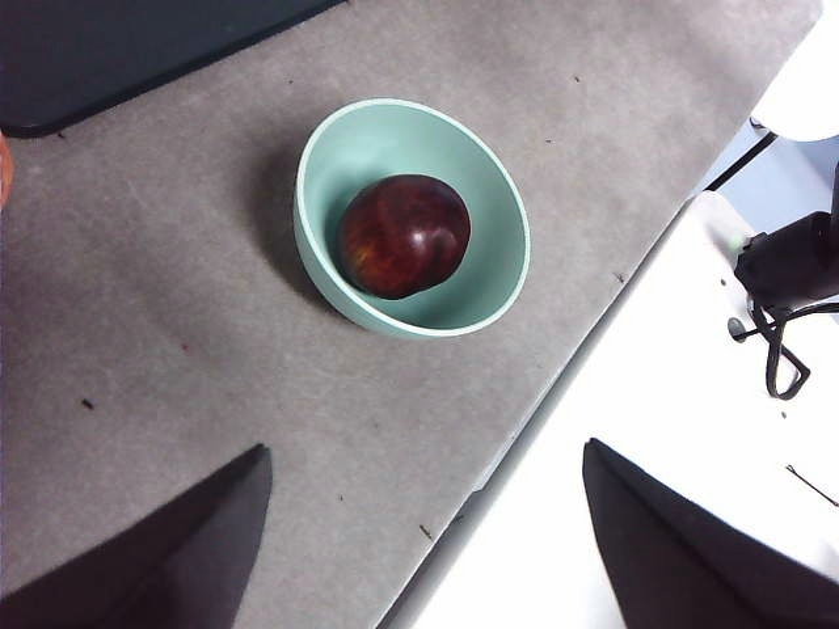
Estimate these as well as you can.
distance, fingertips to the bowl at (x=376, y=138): 227 mm
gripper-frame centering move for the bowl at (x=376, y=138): 29 mm to the left, 49 mm up
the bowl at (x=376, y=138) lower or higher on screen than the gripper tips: higher
